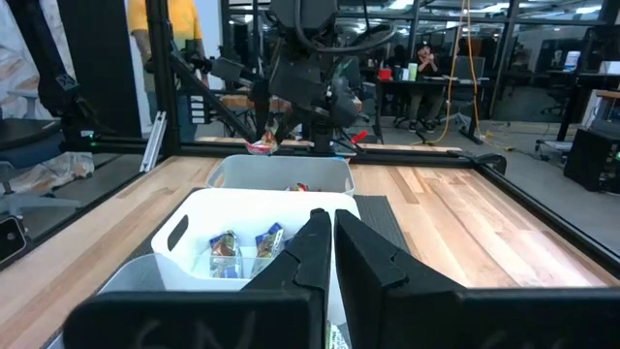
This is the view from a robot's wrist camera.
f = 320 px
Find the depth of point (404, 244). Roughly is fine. Point (404, 244) sits about 17 inches away.
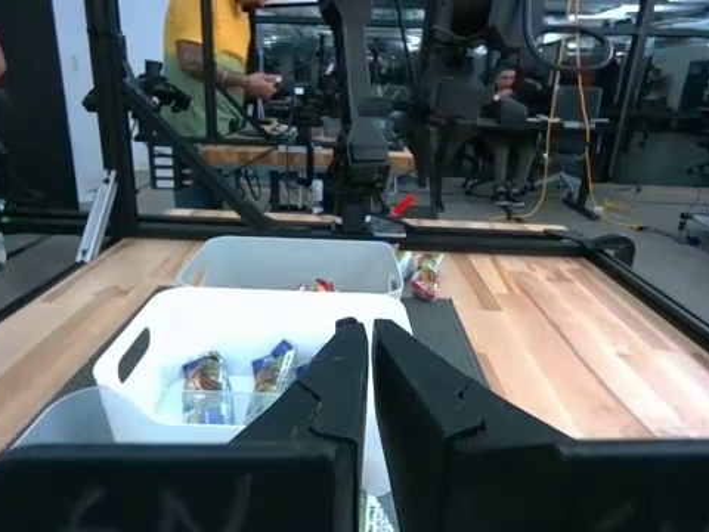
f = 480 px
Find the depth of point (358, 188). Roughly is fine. Point (358, 188) sits about 29 inches away.
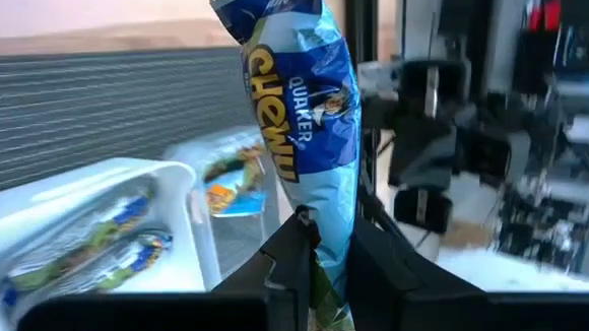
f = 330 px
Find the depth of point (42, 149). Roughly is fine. Point (42, 149) sits about 10 inches away.
